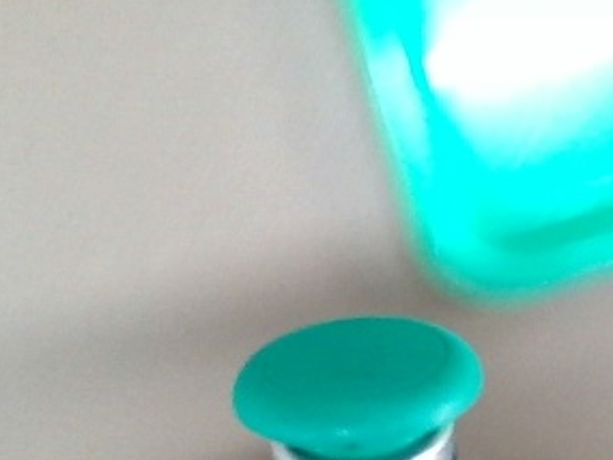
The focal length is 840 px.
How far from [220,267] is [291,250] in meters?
0.03

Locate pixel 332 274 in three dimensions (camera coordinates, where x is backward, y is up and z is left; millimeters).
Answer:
(-278, -15, -9)

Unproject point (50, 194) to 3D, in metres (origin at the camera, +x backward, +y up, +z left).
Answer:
(-0.293, 0.011, 0.083)

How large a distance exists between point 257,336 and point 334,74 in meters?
0.09

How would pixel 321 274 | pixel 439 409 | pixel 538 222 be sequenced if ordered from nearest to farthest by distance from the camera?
1. pixel 439 409
2. pixel 538 222
3. pixel 321 274

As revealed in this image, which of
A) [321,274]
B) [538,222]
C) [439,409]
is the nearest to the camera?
[439,409]

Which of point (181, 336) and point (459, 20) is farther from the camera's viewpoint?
point (181, 336)

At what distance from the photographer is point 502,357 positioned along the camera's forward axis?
27.1 cm

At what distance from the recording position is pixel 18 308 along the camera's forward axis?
29.8cm

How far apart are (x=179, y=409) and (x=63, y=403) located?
40mm

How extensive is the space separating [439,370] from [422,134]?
13.1 centimetres

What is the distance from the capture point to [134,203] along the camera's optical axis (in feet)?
0.95

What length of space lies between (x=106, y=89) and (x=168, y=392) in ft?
0.34

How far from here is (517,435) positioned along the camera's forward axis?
272mm

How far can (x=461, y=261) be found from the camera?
24.7 cm

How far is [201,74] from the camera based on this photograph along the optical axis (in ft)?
0.92

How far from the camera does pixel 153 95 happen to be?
284 millimetres

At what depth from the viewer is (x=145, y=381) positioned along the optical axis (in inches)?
11.52

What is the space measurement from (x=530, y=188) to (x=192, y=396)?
134 millimetres

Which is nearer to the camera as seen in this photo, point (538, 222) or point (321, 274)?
point (538, 222)

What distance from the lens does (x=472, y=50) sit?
265mm

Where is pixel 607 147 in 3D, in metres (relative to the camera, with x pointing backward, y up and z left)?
(-0.260, 0.027, -0.097)

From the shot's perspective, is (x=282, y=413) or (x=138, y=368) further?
(x=138, y=368)
